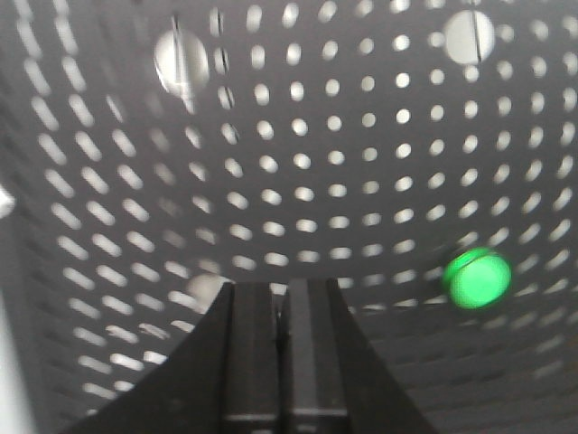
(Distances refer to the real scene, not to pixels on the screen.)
How long would a straight line from the spot at 417,143 to the spot at 468,55 be?
Answer: 44 millimeters
How long would a straight line from the spot at 561,292 to the spot at 26,107 be?
Answer: 279 millimeters
How long would a straight line from the spot at 116,419 to the spot at 67,378 be?
Answer: 201 millimeters
Has the spot at 67,378 got more than 120 millimeters of space between it and the camera?
Answer: Yes
